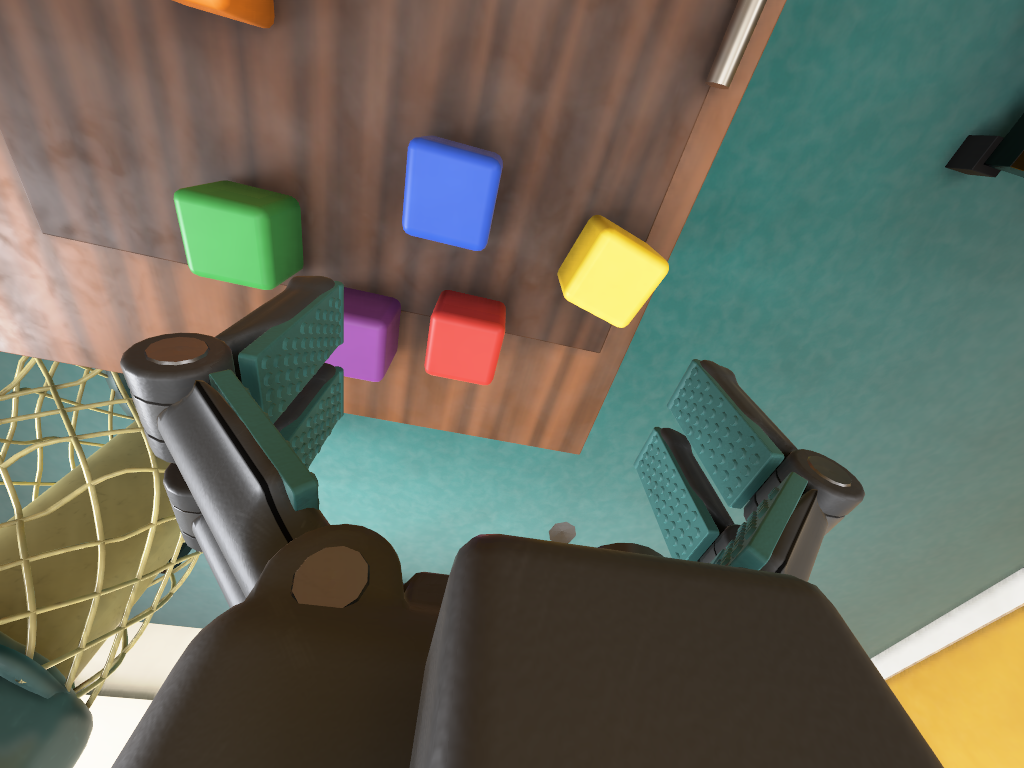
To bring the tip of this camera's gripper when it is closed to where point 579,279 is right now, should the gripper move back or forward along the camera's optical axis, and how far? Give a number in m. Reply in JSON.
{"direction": "forward", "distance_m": 0.172}

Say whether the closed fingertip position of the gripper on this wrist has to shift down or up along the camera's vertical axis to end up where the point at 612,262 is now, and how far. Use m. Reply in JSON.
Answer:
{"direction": "up", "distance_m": 0.094}

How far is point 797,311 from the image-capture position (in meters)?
1.183

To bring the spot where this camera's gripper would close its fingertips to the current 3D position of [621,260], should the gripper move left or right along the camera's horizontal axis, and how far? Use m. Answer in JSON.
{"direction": "right", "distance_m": 0.084}

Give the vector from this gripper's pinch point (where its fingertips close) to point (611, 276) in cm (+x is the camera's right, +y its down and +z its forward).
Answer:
(7.8, -8.5, 17.0)

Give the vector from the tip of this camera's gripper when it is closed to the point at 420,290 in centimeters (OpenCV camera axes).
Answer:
(-8.6, -9.0, 23.5)

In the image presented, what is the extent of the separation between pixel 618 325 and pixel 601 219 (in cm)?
8.7

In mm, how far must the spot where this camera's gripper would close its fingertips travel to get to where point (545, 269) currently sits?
250

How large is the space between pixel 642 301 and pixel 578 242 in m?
0.076

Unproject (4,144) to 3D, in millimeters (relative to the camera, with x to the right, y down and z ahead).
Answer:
(-406, -191, 312)

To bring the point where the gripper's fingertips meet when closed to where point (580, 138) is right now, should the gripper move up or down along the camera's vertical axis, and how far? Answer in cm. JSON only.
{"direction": "up", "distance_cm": 19.2}

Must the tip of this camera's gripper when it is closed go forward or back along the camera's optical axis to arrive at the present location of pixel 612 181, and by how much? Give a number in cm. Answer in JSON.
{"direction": "forward", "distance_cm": 18.4}

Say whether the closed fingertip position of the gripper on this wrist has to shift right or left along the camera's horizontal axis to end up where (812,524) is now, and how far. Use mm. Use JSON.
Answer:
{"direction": "right", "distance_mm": 62}

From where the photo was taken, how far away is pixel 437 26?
26.8 cm

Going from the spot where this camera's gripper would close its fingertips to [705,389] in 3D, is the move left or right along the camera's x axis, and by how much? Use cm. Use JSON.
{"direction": "right", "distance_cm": 6.0}

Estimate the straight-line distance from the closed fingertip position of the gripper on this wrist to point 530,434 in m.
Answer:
0.351

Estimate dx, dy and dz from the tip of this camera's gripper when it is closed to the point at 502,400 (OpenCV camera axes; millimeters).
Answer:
(-11, 18, 316)

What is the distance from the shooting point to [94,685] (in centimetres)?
64.4

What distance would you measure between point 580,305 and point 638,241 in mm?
67

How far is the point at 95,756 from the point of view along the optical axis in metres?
1.176
